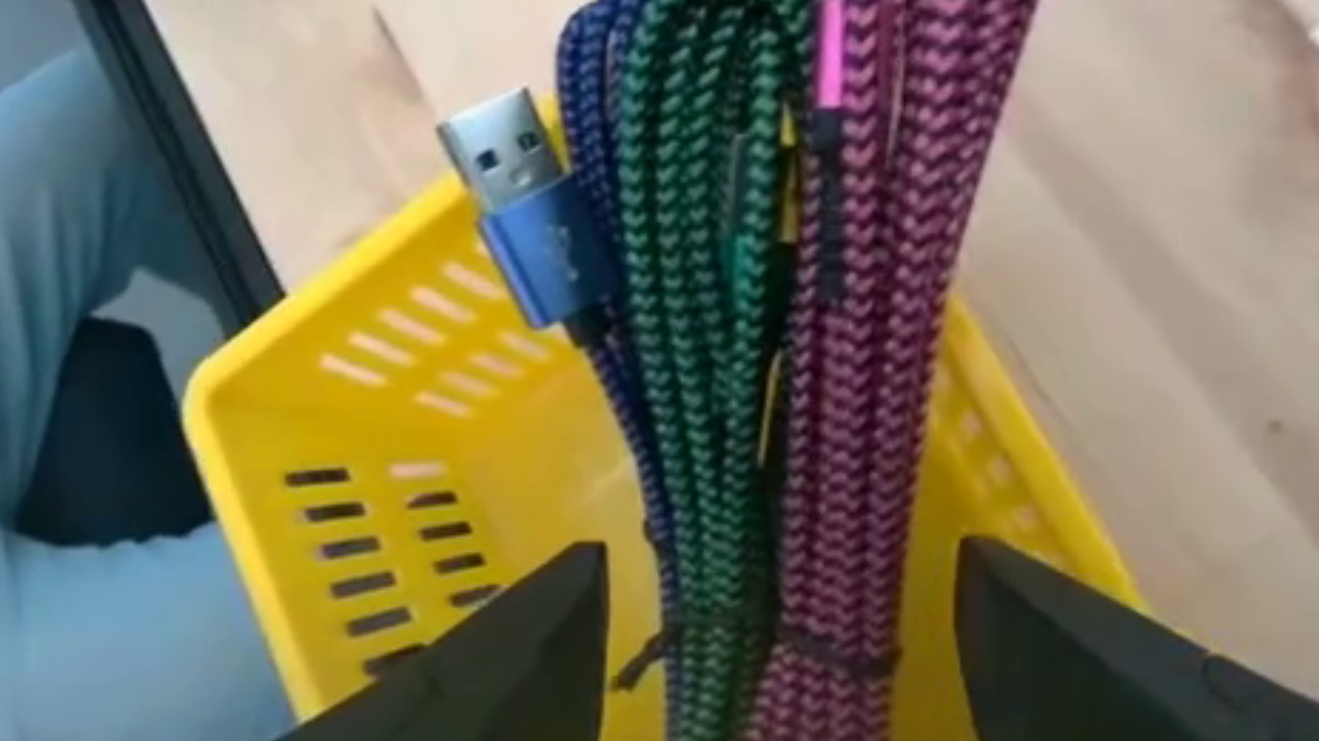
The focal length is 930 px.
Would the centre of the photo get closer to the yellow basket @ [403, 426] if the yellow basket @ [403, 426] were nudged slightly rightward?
Yes.
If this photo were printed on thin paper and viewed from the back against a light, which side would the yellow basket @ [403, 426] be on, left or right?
Right.
